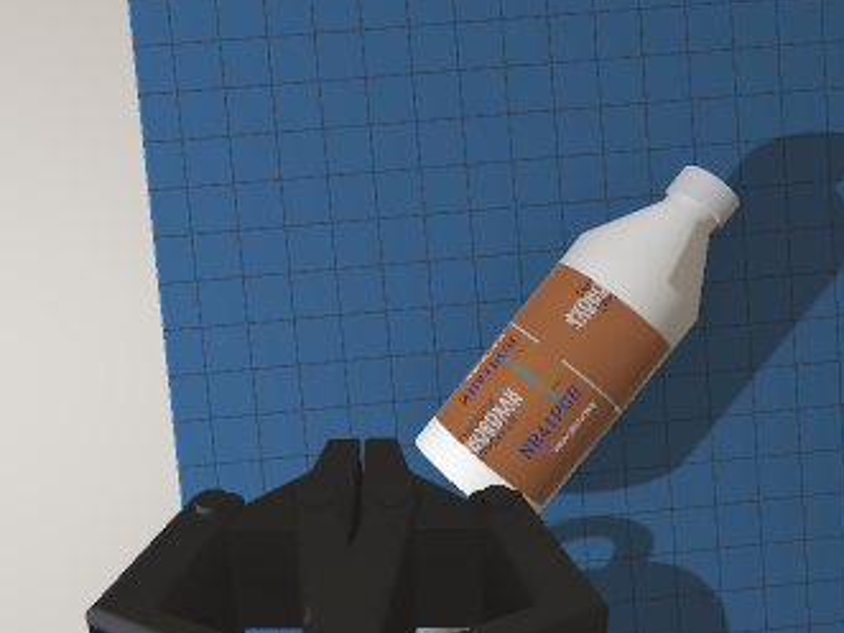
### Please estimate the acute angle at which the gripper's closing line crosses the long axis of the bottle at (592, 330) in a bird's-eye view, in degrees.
50

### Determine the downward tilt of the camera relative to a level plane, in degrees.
85

